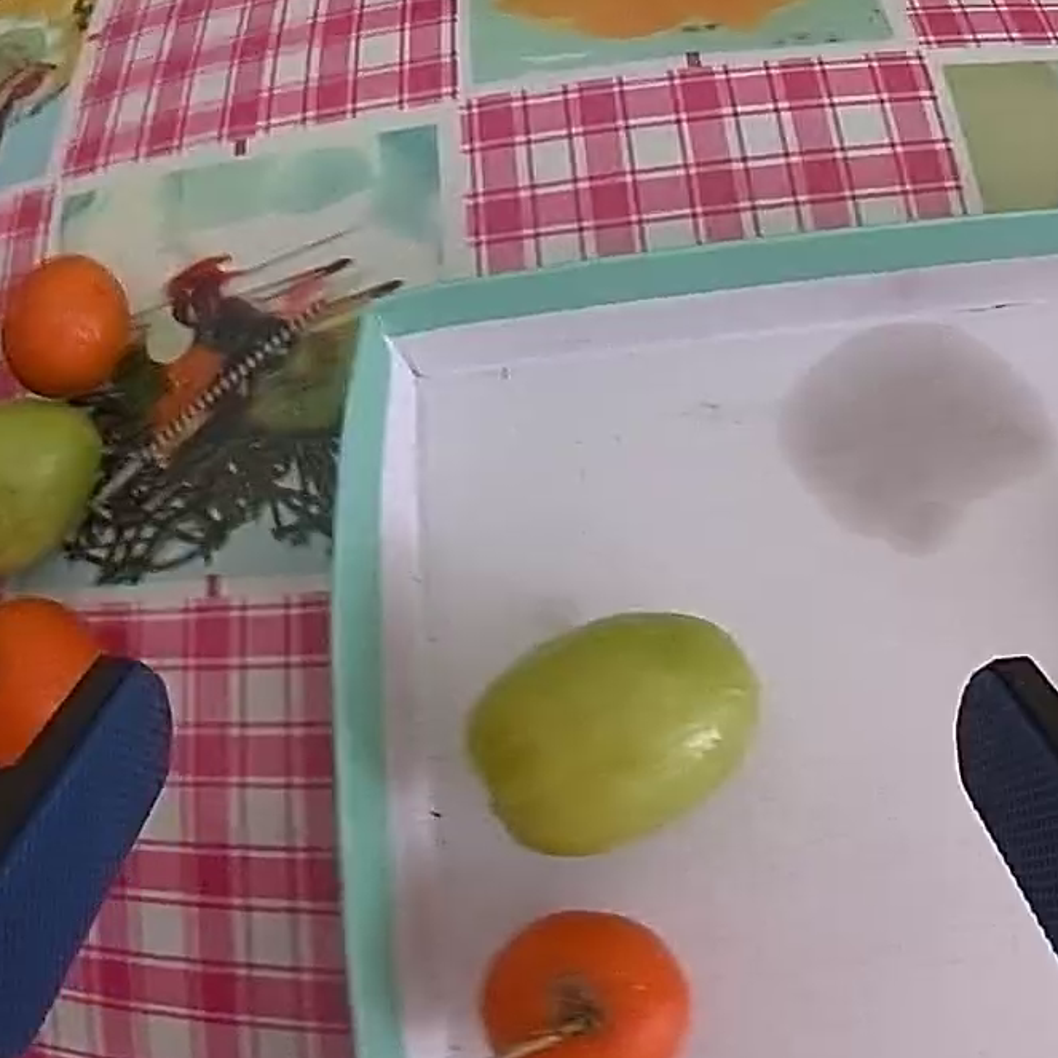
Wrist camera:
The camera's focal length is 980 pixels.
Q1. If a crop box centered on the orange at (24,651) were slid until it was centered on the green fruit at (627,717), would it slide right or left?
A1. right

Q2. Which half of the picture would contain the orange at (24,651), left or right, after a flip that keeps the left and right edges where they are?
A2. left

